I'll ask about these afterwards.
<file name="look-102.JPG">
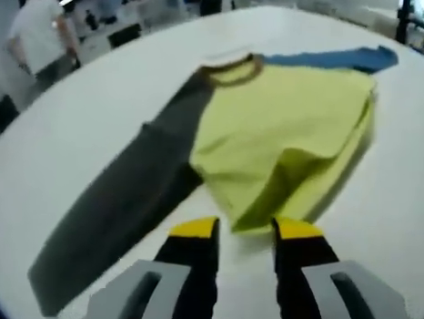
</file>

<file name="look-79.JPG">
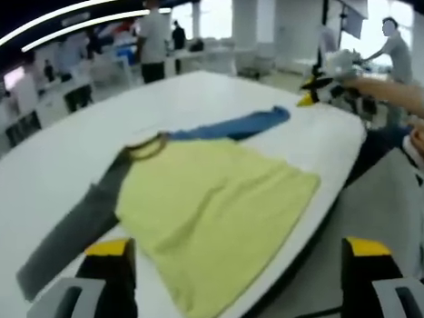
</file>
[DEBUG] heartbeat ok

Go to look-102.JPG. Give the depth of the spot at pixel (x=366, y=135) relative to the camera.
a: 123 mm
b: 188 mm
b
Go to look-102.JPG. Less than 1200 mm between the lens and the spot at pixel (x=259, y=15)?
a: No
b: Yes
b
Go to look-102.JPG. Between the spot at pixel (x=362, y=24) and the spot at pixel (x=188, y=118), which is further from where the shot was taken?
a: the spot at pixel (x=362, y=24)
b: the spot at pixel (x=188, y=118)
a
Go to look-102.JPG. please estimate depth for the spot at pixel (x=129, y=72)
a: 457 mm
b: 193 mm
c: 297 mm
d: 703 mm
a
